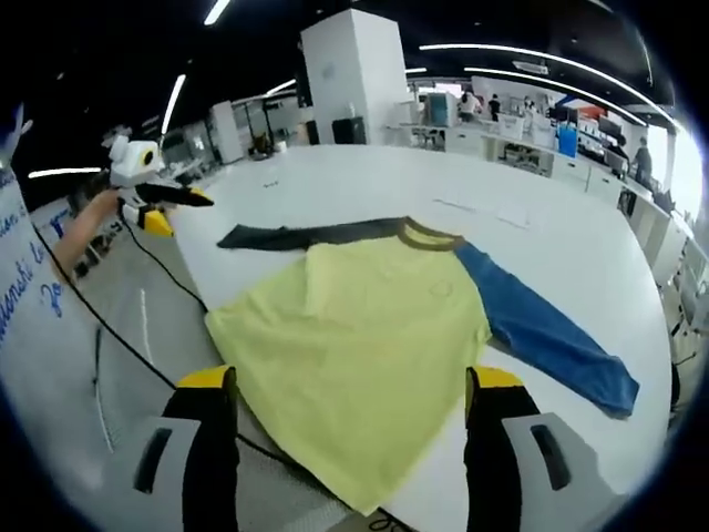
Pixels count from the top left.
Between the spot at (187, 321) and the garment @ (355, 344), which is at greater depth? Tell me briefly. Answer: The spot at (187, 321), I'd say.
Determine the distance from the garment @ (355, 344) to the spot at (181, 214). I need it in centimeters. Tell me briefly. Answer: They're about 105.9 cm apart.
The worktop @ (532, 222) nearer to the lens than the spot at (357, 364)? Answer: No
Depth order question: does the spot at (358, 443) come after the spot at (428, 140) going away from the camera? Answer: No
